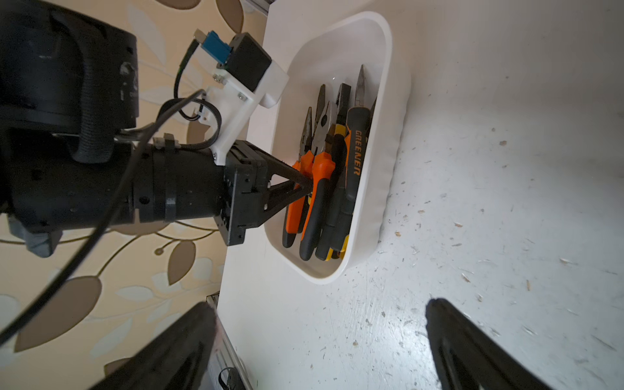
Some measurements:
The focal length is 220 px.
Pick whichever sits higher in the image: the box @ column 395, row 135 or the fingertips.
The box @ column 395, row 135.

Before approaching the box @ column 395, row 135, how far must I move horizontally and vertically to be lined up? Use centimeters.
Right: 7.3 centimetres / up: 3.9 centimetres.

